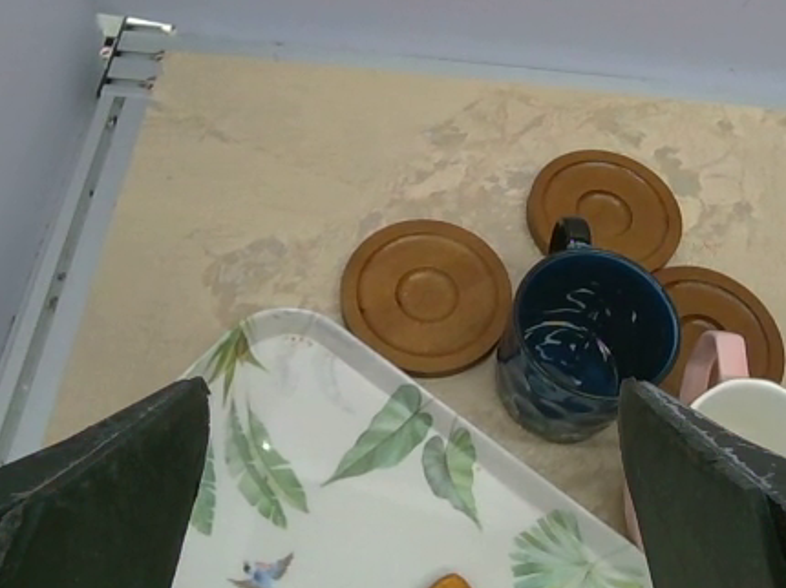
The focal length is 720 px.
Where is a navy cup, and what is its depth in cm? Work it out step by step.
Position in the image: (594, 322)
Opposite edges: (515, 418), (638, 265)
Size in the image = sqrt((638 - 515)^2 + (418 - 265)^2) = 196 px
Physical size ≈ 11.1 cm
Depth = focal length * physical size / size in the image = 720 * 11.1 / 196 = 40.8 cm
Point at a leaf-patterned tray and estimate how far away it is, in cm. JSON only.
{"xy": [348, 492], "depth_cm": 39.2}
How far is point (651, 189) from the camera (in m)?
0.514
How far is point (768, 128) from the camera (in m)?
0.570
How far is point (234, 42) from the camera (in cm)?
56.5
